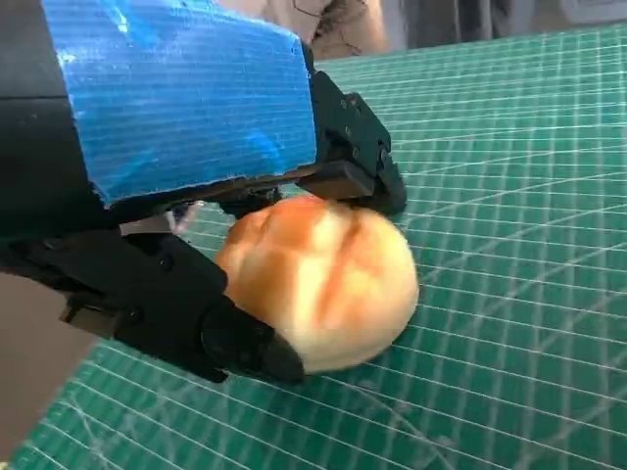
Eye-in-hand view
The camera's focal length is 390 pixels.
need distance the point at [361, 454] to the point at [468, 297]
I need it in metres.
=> 0.070 m.
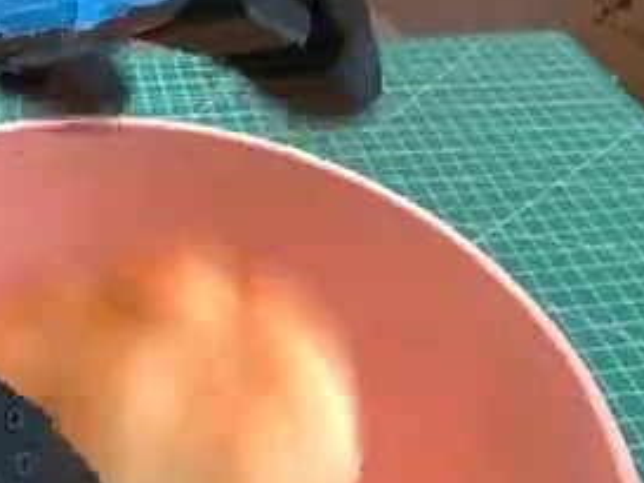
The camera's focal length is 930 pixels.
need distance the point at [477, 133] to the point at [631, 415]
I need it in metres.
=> 0.159 m.
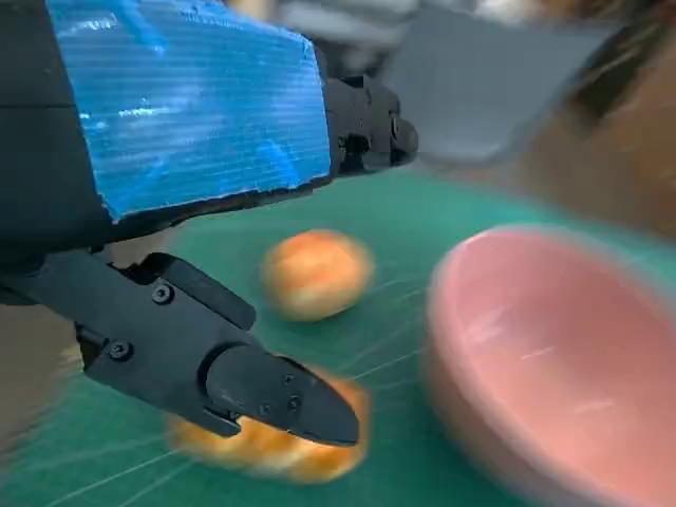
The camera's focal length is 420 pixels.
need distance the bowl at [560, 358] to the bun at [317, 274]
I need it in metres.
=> 0.203 m.
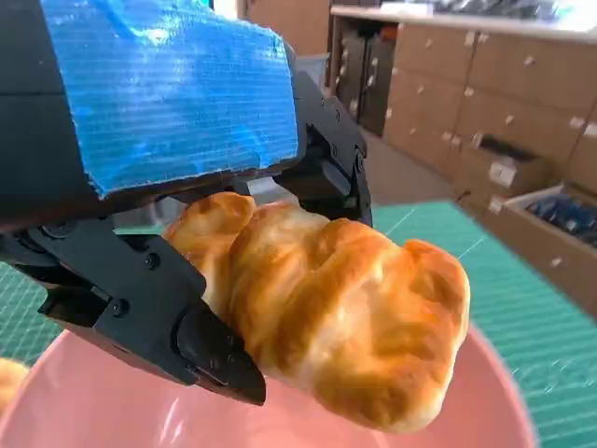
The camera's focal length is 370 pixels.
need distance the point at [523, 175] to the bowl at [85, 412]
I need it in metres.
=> 1.721 m.
